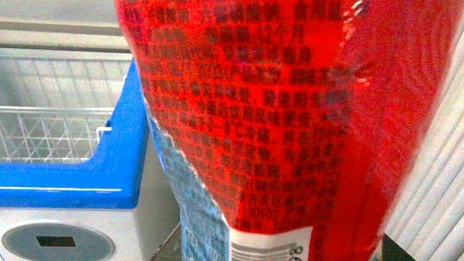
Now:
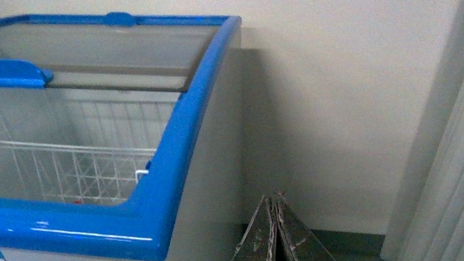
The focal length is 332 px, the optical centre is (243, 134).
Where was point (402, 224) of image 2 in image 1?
hidden
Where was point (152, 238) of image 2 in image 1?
moved
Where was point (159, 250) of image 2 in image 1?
moved
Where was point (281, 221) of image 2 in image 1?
on the gripper
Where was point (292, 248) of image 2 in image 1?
on the gripper
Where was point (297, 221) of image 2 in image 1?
on the gripper
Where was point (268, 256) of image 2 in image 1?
on the gripper
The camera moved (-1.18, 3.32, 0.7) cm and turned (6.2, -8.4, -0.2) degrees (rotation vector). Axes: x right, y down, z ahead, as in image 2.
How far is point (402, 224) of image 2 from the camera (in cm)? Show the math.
Same point in image 1: hidden, so can't triangulate
Depth by eye: about 99.6 cm
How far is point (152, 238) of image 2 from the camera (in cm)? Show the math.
Same point in image 1: it moved, so can't triangulate
Depth by eye: about 24.5 cm
